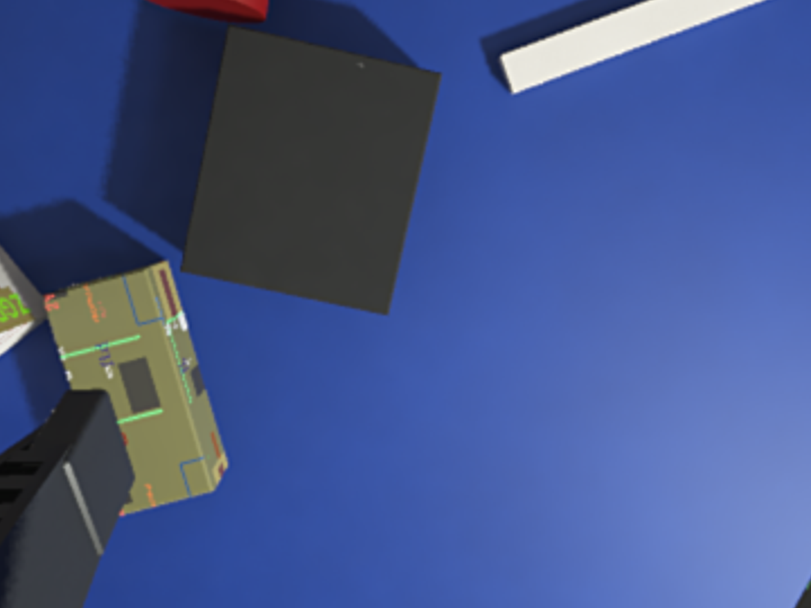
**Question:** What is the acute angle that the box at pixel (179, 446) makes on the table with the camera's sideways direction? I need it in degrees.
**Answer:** 75

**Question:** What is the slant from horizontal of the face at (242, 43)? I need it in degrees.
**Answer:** 0

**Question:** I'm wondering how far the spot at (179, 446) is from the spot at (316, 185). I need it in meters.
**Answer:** 0.100

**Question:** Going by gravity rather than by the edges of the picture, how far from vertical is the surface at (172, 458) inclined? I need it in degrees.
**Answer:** 90

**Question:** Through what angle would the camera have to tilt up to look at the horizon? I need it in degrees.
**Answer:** 79

